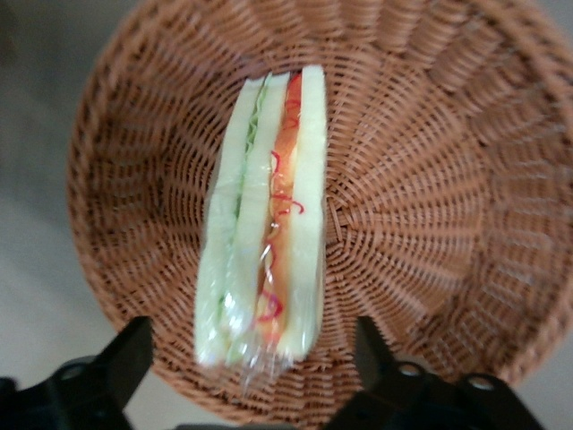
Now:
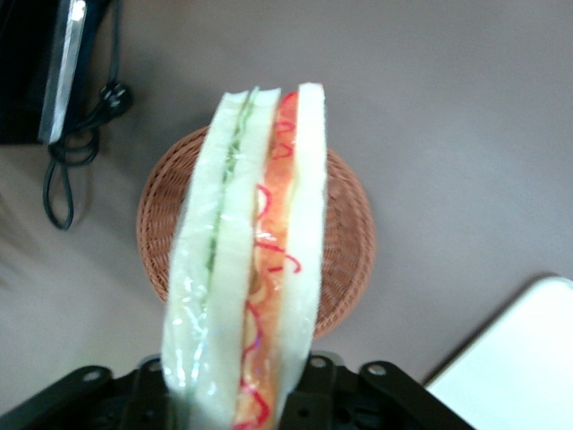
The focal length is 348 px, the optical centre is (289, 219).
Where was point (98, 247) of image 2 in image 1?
[22, 244]
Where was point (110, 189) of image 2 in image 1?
[29, 136]
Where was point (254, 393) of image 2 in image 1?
moved
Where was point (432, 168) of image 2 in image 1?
out of view
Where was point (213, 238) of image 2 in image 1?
moved
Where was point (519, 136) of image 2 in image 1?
out of view
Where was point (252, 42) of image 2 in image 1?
out of view
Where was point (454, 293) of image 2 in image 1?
out of view
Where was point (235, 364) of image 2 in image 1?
moved
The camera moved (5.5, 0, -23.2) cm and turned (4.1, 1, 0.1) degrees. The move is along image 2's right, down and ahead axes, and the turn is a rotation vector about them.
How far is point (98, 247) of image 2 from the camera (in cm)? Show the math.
Same point in image 1: (22, 244)
Lens distortion: small
With the camera's turn undone = (22, 244) rotated by (-4.1, -1, -0.1) degrees = (10, 270)
Shift in x = 10 - 98 = -88 px
Pixels from centre = 10 - 289 = -279 px
Depth = (focal length · move right - pixels from centre · move ahead) / shift = (348 · 5.5 - (-279) · (-23.2)) / (-88) = (1914 - 6472.8) / (-88) = -4558.8 / (-88) = 51.8 cm
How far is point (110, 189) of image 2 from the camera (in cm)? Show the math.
Same point in image 1: (29, 136)
Lens distortion: small
With the camera's turn undone = (29, 136) rotated by (-4.1, -1, -0.1) degrees = (23, 161)
Shift in x = 23 - 110 = -87 px
Pixels from centre = 23 - 289 = -266 px
Depth = (focal length · move right - pixels from centre · move ahead) / shift = (348 · 5.5 - (-266) · (-23.2)) / (-87) = (1914 - 6171.2) / (-87) = -4257.2 / (-87) = 48.9 cm
